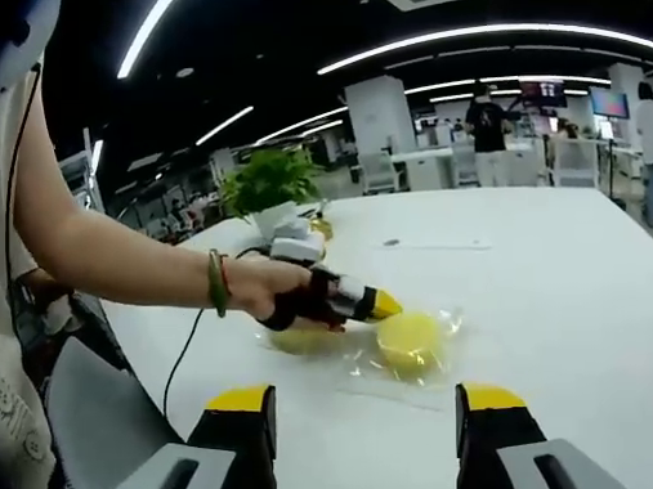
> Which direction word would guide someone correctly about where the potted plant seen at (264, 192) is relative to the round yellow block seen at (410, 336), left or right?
Left
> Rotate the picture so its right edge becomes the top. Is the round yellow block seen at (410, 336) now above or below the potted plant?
Above
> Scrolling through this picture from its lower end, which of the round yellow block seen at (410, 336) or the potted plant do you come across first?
The round yellow block
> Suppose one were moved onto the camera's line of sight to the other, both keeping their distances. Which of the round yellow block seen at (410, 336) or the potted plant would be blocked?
The potted plant
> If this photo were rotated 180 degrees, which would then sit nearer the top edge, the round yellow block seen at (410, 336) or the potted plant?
The round yellow block
